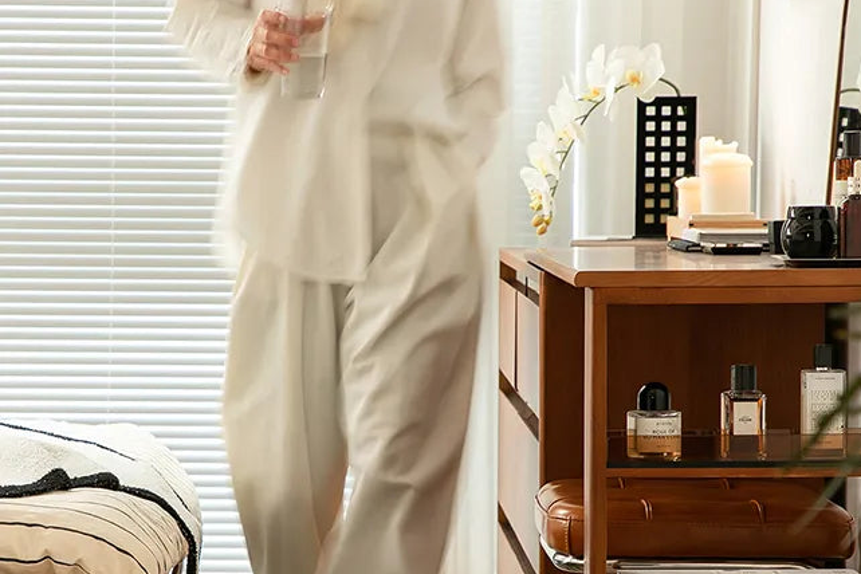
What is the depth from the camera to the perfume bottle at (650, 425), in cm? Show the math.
Edge pixels: (653, 382), (653, 457)
Physical size parallel to the image plane ≈ 9.9 cm
Size in pixels = 457 − 382 = 75 px
Focal length ≈ 2870 px
Depth = focal length × physical size ÷ size in pixels = 2870 × 9.9 ÷ 75 = 378.8 cm
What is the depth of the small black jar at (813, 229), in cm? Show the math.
Edge pixels: (781, 232), (838, 232)
Physical size parallel to the image plane ≈ 7.6 cm
Size in pixels = 838 − 781 = 57 px
Depth = focal length × physical size ÷ size in pixels = 2870 × 7.6 ÷ 57 = 382.7 cm
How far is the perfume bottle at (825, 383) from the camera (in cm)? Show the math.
Edge pixels: (829, 344), (829, 432)
Physical size parallel to the image plane ≈ 11.6 cm
Size in pixels = 432 − 344 = 88 px
Depth = focal length × physical size ÷ size in pixels = 2870 × 11.6 ÷ 88 = 378.3 cm
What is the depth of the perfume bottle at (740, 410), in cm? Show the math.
Edge pixels: (743, 364), (743, 454)
Physical size parallel to the image plane ≈ 12.2 cm
Size in pixels = 454 − 364 = 90 px
Depth = focal length × physical size ÷ size in pixels = 2870 × 12.2 ÷ 90 = 389.0 cm
